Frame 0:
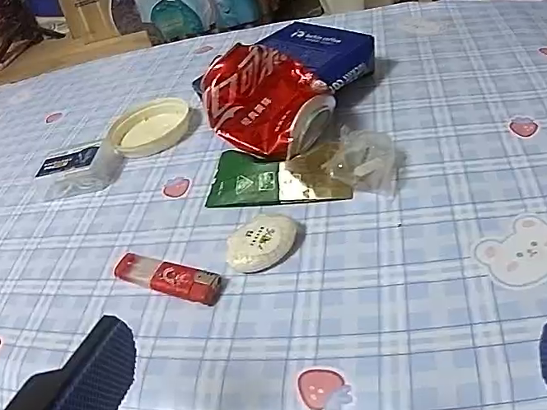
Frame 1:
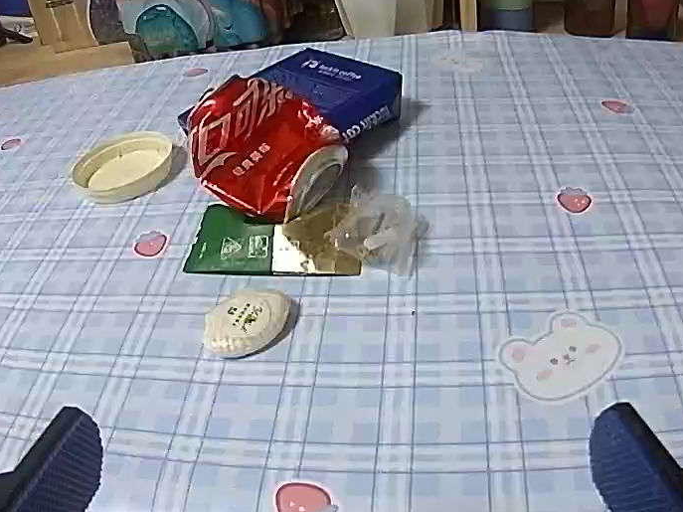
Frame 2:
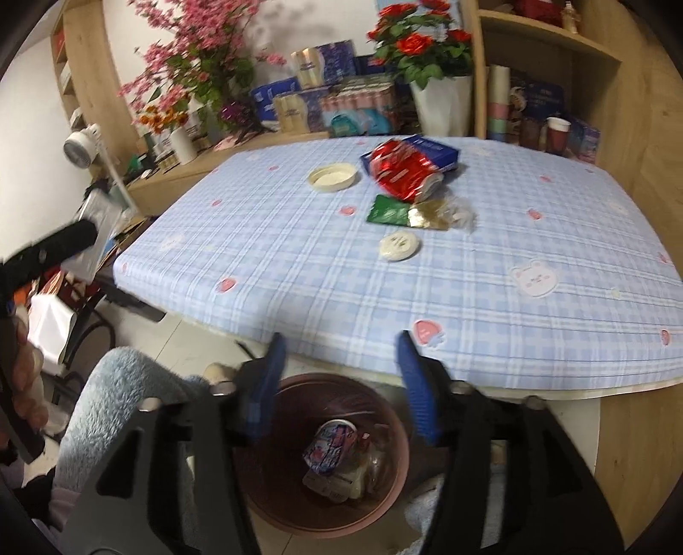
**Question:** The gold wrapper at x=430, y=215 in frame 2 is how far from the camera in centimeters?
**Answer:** ~33.1 centimeters

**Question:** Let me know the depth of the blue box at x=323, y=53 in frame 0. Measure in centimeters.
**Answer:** ~49.0 centimeters

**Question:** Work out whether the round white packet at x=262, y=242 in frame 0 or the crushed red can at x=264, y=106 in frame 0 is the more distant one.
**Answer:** the crushed red can

